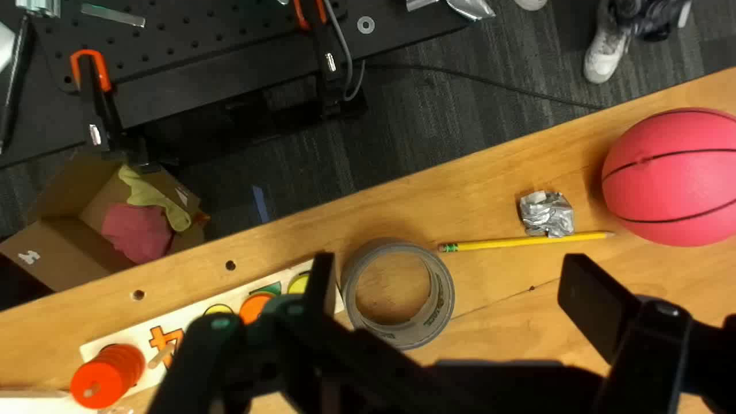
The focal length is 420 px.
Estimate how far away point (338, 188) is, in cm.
127.8
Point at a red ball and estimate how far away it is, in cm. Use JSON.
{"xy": [675, 178], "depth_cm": 33.6}
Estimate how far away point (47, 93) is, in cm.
43.0
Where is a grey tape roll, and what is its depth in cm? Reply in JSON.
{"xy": [428, 322], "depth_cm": 37.0}
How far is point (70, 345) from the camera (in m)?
0.357
